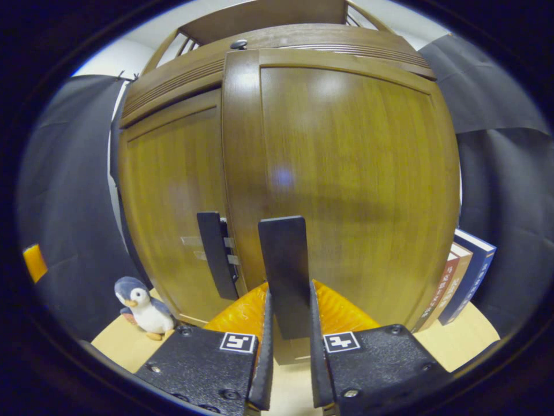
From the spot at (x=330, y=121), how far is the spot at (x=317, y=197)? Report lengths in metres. ~0.085 metres.
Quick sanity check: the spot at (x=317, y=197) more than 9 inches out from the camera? No.
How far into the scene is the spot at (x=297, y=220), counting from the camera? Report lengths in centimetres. ~12.1 centimetres.
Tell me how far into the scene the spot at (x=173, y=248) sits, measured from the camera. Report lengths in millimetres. ~274 millimetres.
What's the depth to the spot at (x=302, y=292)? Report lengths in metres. ~0.123 metres.
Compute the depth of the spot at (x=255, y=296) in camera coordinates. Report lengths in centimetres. ~11.6 centimetres.
